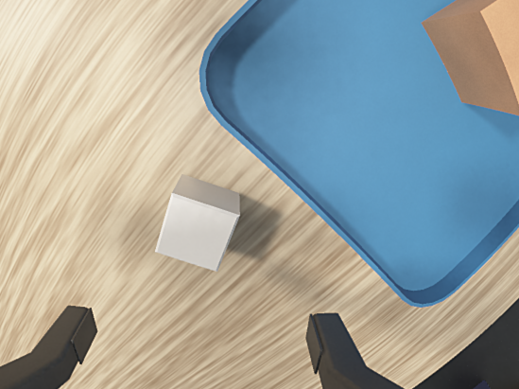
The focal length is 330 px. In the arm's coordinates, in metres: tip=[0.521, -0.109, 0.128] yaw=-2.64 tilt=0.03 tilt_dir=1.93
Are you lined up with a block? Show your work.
Block: pixel (198, 222)
Going straight down, the gripper lands at: (210, 238)
Offset right in the picture: about -0.005 m
Offset up in the picture: about 0.007 m
Picture right, in the arm's axes = (cos(yaw), sin(yaw)) = (cos(-2.64), sin(-2.64)) = (-0.877, -0.481)
Picture up, in the arm's axes = (-sin(yaw), cos(yaw)) = (0.481, -0.877)
Move = offset right * picture right + offset up * picture up = -0.005 * (-0.877, -0.481) + 0.007 * (0.481, -0.877) = (0.008, -0.004) m
Target = tip + move = (0.521, -0.109) + (0.008, -0.004) = (0.529, -0.113) m
Distance to move = sqrt(0.008^2 + (-0.004)^2) = 0.009 m
Lined up (within 0.02 m)? 0.009 < 0.02, so yes
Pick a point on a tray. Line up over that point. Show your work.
Tray: pixel (387, 114)
Going straight down, the gripper lands at: (210, 238)
Offset right in the picture: about 0.087 m
Offset up in the picture: about 0.056 m
Picture right, in the arm's axes = (cos(yaw), sin(yaw)) = (cos(-2.64), sin(-2.64)) = (-0.877, -0.481)
Picture up, in the arm's axes = (-sin(yaw), cos(yaw)) = (0.481, -0.877)
Move = offset right * picture right + offset up * picture up = 0.087 * (-0.877, -0.481) + 0.056 * (0.481, -0.877) = (-0.049, -0.091) m
Target = tip + move = (0.521, -0.109) + (-0.049, -0.091) = (0.472, -0.200) m
Distance to move = sqrt((-0.049)^2 + (-0.091)^2) = 0.103 m
Lined up before moving (within 0.02 m)? 0.103 >= 0.02, so no
